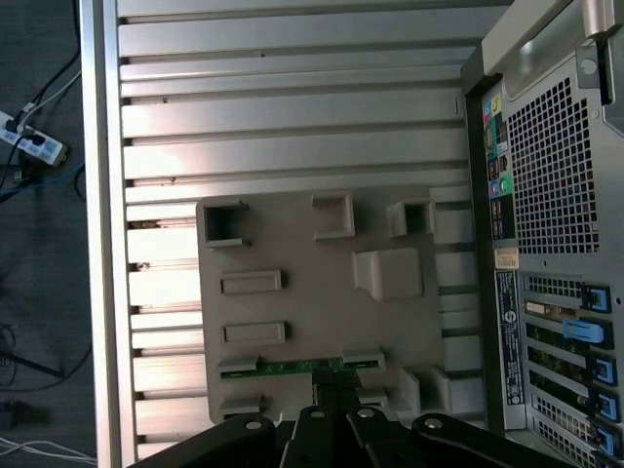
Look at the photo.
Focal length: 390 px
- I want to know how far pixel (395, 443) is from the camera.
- about 9.5 centimetres
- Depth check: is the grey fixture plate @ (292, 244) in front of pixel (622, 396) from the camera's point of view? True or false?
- false
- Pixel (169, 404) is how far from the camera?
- about 35.6 centimetres
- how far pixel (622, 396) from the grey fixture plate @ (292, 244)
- about 25.2 centimetres
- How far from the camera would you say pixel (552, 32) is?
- about 24.8 centimetres
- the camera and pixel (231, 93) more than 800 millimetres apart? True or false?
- false
